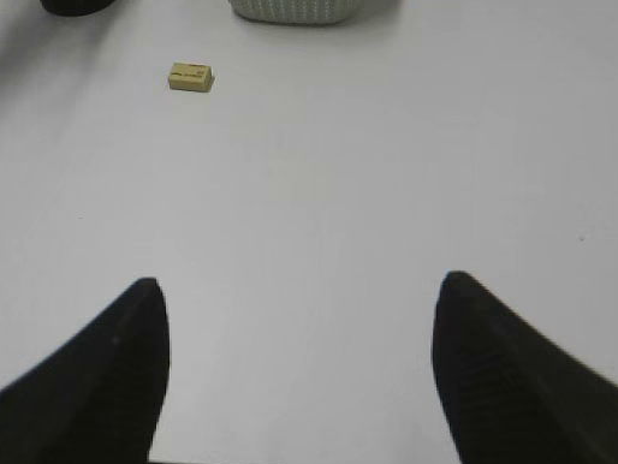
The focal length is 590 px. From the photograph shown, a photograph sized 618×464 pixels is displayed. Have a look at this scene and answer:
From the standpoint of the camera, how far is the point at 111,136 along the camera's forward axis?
0.451 meters

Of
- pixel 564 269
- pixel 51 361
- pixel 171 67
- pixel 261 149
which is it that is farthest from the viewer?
pixel 171 67

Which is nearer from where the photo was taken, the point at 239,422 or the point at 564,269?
the point at 239,422

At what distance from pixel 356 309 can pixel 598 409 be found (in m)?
0.283

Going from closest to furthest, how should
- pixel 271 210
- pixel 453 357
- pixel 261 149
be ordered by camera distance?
pixel 453 357 → pixel 271 210 → pixel 261 149

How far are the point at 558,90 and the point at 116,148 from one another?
34.7cm

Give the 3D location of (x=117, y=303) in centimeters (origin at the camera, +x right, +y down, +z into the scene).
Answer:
(-3.4, 1.3, 10.6)

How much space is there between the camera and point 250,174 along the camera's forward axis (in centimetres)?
42.3

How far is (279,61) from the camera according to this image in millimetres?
497

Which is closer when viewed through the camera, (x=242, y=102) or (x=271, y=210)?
(x=271, y=210)

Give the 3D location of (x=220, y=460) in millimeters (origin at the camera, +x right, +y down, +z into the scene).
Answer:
(-45, 117, 311)

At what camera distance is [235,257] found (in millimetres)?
382

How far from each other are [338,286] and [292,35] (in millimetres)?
259

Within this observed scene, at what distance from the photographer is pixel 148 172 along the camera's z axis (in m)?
0.427

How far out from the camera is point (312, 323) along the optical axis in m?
0.353

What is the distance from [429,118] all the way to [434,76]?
0.050 meters

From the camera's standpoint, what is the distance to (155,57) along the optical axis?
1.658ft

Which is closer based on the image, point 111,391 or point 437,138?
point 111,391

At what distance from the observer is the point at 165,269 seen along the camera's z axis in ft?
1.240

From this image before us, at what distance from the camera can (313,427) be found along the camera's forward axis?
319 millimetres

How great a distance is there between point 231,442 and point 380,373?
0.088 m

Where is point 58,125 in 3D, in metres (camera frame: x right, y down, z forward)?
(-0.195, -0.083, 0.459)

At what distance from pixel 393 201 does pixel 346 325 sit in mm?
99
